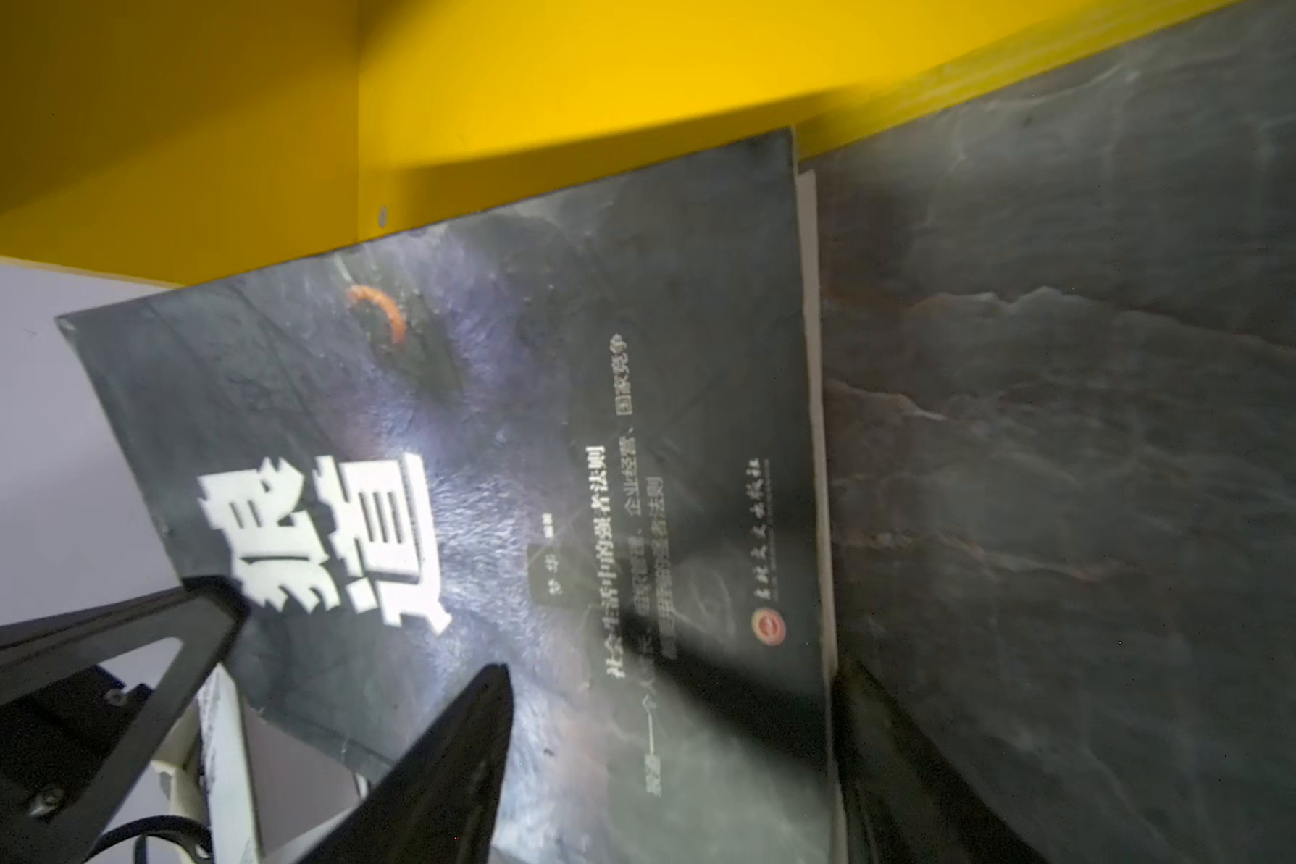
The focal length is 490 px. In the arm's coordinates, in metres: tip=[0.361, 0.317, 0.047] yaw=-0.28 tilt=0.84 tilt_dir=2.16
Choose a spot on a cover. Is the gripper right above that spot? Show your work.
Cover: pixel (469, 427)
Going straight down, the gripper lands at: (670, 686)
Error right in the picture ≈ -0.043 m
Error up in the picture ≈ 0.048 m
Picture right, in the arm's axes = (cos(yaw), sin(yaw)) = (cos(-0.28), sin(-0.28)) = (0.961, -0.276)
Picture up, in the arm's axes = (-sin(yaw), cos(yaw)) = (0.276, 0.961)
Move = error right × picture right + error up × picture up = -0.043 × (0.961, -0.276) + 0.048 × (0.276, 0.961) = (-0.028, 0.058) m
Goal = tip + move = (0.361, 0.317) + (-0.028, 0.058) = (0.333, 0.375) m
Length of the move = √((-0.028)² + 0.058²) = 0.064 m
Lined up (within 0.02 m)? 0.064 ≥ 0.02, so no
